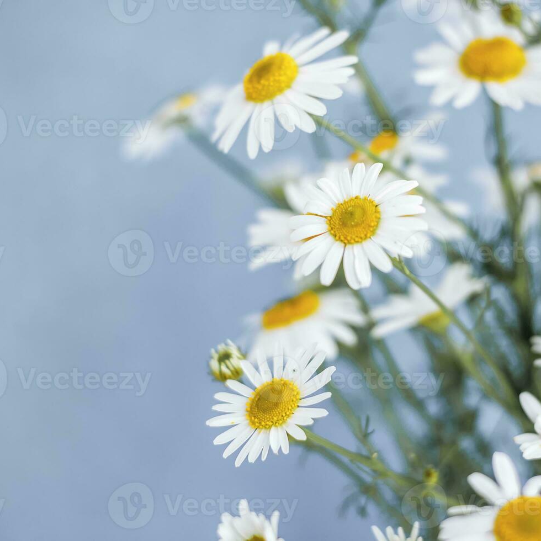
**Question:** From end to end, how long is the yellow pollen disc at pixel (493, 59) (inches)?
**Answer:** 0.6 inches

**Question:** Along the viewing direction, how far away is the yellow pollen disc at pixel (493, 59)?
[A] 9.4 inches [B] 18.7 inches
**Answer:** A

